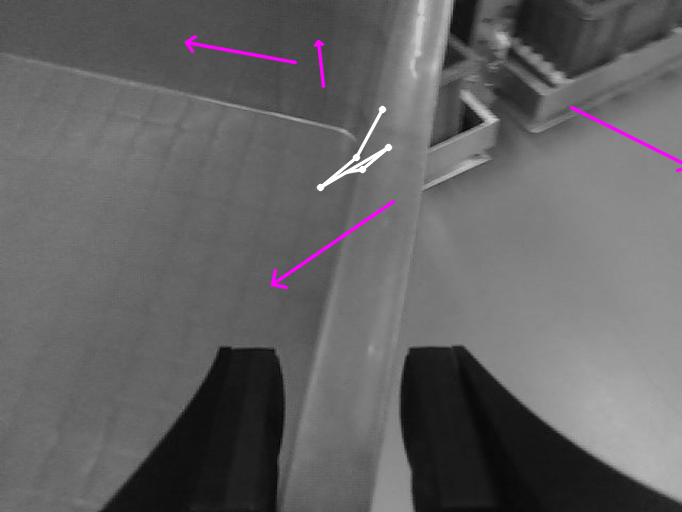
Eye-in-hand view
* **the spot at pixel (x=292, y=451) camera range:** 142 millimeters
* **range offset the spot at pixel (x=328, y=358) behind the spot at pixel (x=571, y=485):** 72 millimeters
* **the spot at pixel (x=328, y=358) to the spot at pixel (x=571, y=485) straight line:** 79 millimeters
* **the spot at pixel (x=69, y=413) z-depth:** 256 millimeters
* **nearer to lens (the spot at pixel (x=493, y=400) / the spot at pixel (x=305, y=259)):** the spot at pixel (x=493, y=400)
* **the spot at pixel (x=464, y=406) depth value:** 91 millimeters
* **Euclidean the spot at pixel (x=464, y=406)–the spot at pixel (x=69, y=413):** 231 millimeters
